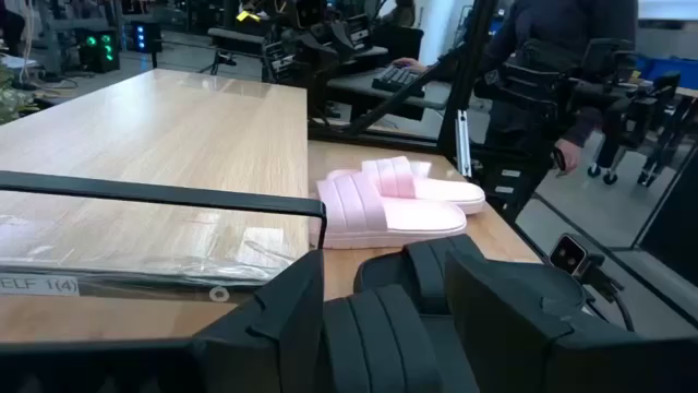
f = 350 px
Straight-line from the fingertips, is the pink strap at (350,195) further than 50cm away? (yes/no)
No
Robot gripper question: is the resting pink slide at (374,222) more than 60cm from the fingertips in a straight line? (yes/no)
No
